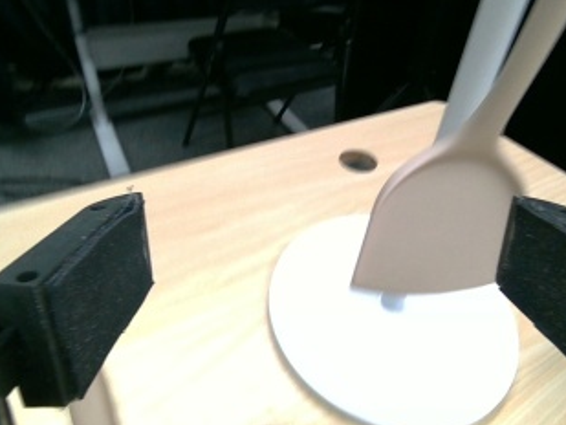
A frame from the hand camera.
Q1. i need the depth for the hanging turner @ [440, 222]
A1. 22 cm

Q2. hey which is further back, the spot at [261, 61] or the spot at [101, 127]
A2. The spot at [101, 127]

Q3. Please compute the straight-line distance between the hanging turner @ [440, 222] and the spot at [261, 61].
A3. 111 cm

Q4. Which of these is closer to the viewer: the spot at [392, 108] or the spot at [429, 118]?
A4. The spot at [429, 118]

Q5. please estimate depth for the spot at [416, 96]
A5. 152 cm

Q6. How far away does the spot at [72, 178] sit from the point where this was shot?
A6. 144 cm

